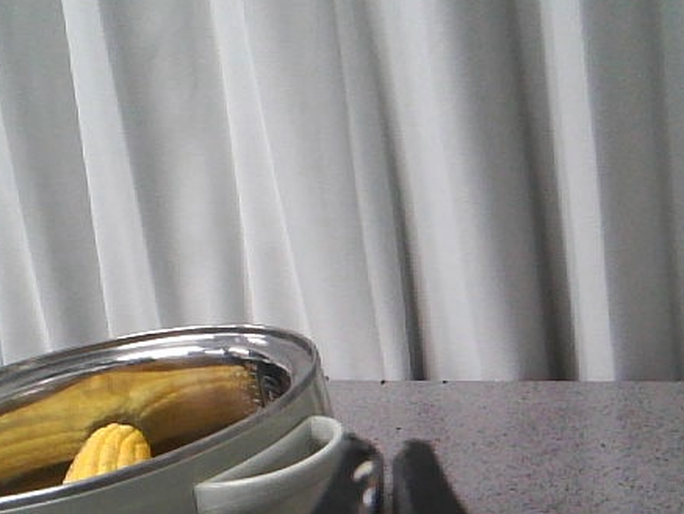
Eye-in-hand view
depth of the spot at pixel 655,83 ... 0.64 meters
the spot at pixel 163,292 distance to camera ... 0.88 meters
depth to the spot at pixel 542,267 ... 0.71 meters
depth reading for the spot at pixel 579,185 ... 0.65 meters
nearer to lens (the spot at pixel 172,401 / the spot at pixel 290,306) ... the spot at pixel 172,401
the spot at pixel 506,339 distance from lens ... 0.70 meters
